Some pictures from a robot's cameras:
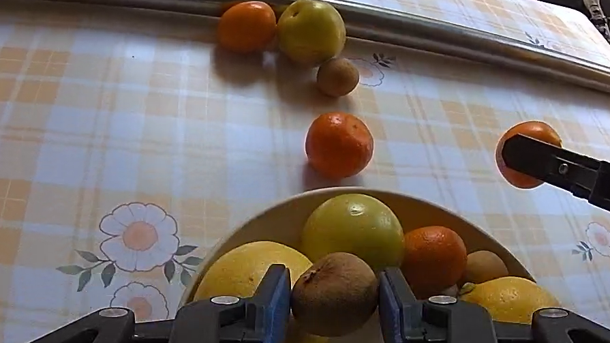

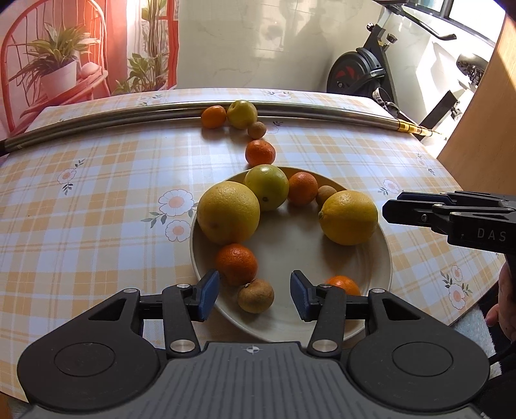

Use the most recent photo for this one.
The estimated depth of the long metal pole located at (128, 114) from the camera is 32.4cm.
